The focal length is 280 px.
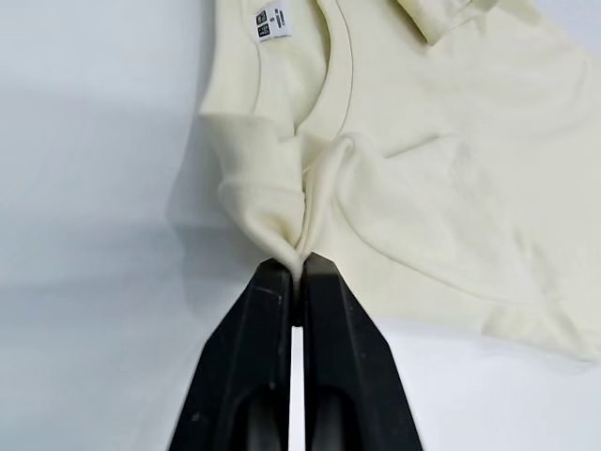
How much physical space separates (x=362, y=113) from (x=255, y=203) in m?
0.099

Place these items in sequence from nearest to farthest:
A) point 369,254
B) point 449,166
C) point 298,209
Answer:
1. point 298,209
2. point 369,254
3. point 449,166

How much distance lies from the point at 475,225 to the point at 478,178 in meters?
0.034

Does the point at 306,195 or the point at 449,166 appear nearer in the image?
the point at 306,195

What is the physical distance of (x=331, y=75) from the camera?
0.482ft

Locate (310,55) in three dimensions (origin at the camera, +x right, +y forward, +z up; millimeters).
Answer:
(5, 146, 95)

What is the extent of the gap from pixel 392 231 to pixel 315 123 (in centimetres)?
6.4

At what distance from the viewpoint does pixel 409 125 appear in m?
0.168

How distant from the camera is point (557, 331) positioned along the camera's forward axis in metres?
0.187

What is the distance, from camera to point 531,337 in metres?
0.183

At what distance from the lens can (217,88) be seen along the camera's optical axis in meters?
0.116

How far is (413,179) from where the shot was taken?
156mm

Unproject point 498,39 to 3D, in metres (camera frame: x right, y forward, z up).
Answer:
(0.157, 0.224, 0.160)

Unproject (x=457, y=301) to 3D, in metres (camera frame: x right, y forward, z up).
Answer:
(0.088, 0.159, -0.033)

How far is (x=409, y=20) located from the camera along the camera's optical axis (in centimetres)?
18.6

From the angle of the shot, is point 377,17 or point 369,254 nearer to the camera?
point 369,254

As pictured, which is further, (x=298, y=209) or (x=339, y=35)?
(x=339, y=35)

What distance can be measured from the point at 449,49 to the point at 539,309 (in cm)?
18.4

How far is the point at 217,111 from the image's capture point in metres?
0.113

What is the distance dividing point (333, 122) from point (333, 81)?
0.078 ft

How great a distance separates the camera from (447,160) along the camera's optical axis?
17.3 cm

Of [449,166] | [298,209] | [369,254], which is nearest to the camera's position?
[298,209]

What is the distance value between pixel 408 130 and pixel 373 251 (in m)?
0.083
